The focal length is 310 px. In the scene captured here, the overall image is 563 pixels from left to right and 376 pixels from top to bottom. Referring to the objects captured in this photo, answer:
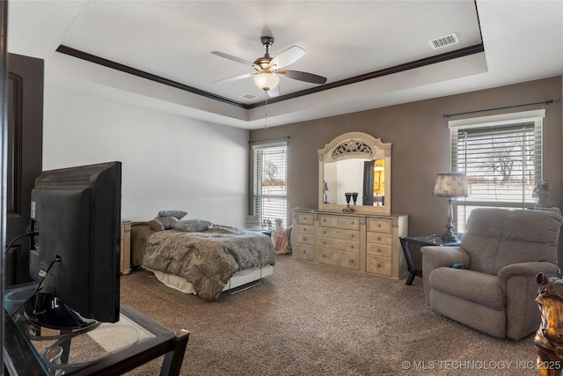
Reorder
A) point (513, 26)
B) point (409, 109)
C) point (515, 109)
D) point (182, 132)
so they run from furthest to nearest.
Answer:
point (182, 132) > point (409, 109) > point (515, 109) > point (513, 26)

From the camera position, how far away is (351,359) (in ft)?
7.40

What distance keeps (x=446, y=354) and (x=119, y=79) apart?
4.61 metres

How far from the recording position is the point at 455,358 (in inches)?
89.4

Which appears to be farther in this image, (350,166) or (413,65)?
(350,166)

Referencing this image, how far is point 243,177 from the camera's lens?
6.61 m

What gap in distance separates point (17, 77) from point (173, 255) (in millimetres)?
2476

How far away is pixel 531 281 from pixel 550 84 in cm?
238

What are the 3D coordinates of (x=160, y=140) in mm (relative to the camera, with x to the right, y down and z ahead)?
(-2044, -803, 5199)

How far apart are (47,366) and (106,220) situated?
0.47 m

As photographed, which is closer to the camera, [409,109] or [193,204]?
[409,109]

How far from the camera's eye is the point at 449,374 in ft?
6.82

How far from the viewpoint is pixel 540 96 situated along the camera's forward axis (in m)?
3.52

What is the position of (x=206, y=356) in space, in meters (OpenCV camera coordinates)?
(-0.56, 1.25, 2.29)

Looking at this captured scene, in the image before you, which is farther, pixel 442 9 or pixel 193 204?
pixel 193 204

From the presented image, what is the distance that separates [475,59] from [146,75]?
4100 mm

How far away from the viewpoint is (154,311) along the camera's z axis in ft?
10.2

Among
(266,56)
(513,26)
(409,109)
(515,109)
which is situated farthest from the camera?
(409,109)

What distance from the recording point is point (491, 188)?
3891 mm

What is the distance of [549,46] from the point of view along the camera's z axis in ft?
8.91

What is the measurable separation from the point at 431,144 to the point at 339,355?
3220 millimetres

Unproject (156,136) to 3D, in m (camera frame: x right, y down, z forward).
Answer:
(-2.10, -0.85, 5.14)

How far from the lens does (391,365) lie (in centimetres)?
218
